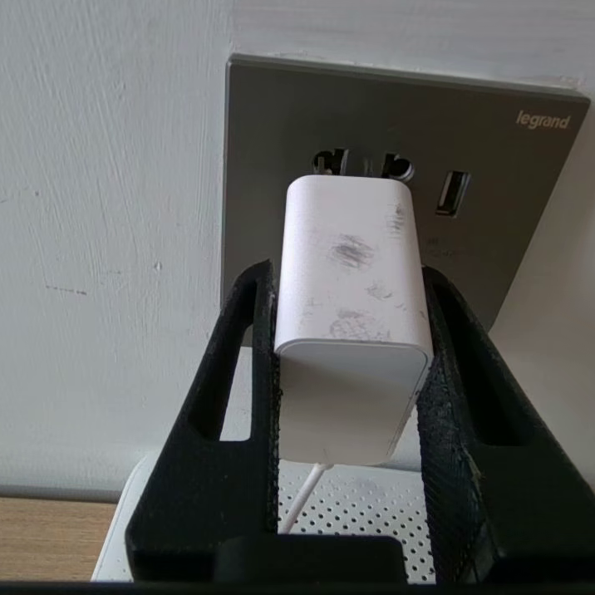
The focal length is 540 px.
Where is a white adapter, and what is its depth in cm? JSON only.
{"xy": [347, 280], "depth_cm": 10.3}
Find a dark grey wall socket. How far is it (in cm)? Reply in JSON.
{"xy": [511, 187], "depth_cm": 13.8}
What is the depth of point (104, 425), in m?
0.209
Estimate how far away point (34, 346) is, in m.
0.182
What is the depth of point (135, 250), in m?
0.158
